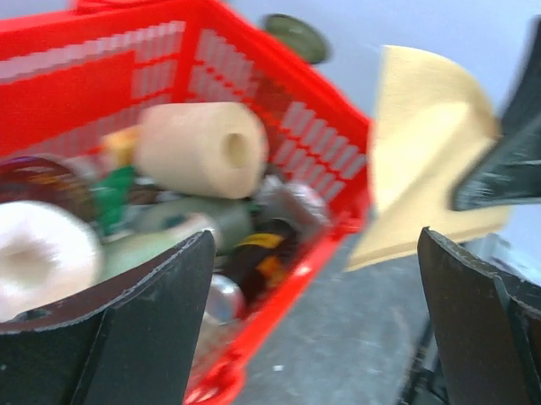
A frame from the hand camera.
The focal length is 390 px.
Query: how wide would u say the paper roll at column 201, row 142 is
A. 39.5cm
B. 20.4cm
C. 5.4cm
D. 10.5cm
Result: D. 10.5cm
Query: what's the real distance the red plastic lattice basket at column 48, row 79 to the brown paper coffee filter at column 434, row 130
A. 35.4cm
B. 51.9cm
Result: A. 35.4cm
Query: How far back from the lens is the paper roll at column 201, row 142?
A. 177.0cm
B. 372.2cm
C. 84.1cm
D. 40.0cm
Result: D. 40.0cm
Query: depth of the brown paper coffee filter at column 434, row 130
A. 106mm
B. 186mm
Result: B. 186mm
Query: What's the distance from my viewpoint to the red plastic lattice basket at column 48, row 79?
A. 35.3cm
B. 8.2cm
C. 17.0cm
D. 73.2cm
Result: A. 35.3cm
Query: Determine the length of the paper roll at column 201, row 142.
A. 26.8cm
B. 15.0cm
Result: B. 15.0cm
